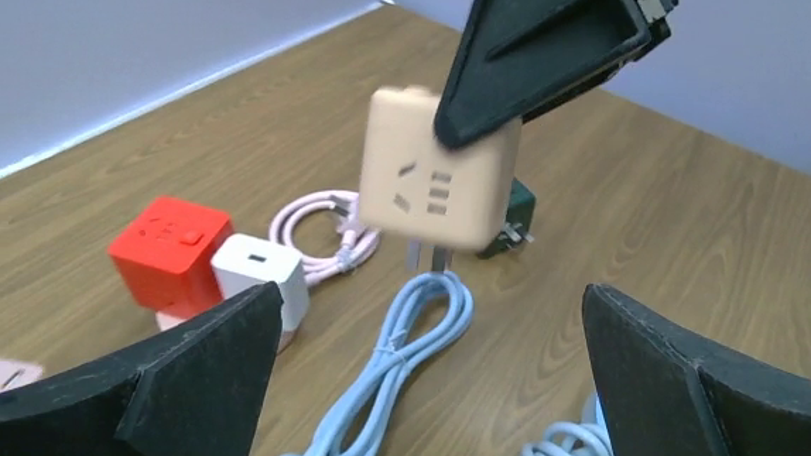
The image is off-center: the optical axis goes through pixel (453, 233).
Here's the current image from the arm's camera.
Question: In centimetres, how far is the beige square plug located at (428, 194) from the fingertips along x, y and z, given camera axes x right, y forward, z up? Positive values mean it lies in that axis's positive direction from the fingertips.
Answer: (-0.4, 6.4, 3.1)

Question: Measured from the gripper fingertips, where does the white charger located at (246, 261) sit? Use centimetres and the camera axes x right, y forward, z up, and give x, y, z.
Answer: (-13.1, 21.5, -0.2)

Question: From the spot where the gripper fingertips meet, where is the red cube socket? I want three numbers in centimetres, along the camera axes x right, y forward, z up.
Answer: (-18.5, 21.0, 0.2)

